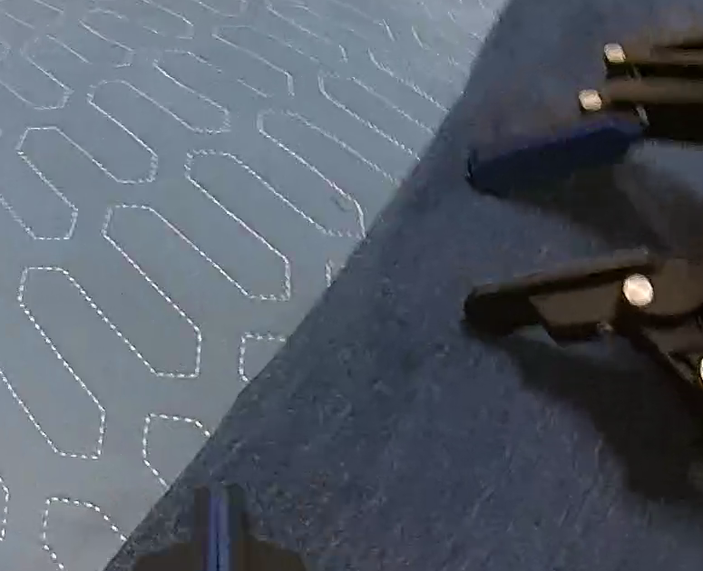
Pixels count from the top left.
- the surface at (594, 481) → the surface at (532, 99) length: 15 centimeters
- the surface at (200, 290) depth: 15 centimeters
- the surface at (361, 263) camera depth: 17 centimeters
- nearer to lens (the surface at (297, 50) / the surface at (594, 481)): the surface at (594, 481)
